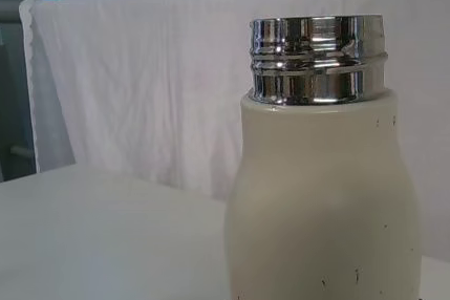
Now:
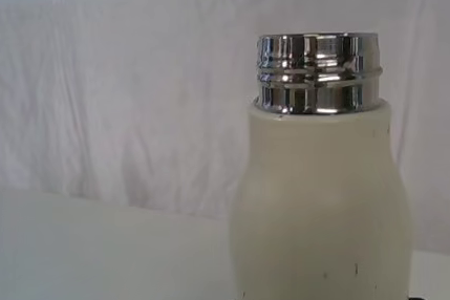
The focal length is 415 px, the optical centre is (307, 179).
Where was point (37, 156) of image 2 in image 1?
[132, 143]
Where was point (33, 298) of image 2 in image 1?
[139, 283]
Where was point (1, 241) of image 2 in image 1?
[104, 223]
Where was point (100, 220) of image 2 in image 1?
[190, 212]
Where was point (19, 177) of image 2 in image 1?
[113, 161]
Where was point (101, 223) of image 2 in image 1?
[192, 215]
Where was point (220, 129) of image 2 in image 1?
hidden
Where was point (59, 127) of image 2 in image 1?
[155, 118]
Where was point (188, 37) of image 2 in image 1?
hidden
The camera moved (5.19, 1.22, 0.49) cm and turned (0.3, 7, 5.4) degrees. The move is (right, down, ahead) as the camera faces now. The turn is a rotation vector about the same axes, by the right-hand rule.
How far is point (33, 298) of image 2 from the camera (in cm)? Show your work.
In image 1: (139, 283)
Lens distortion: too large to triangulate
Depth by eye ≈ 39.3 cm
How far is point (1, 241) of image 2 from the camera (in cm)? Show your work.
In image 1: (104, 223)
Lens distortion: too large to triangulate
Depth by eye ≈ 51.7 cm
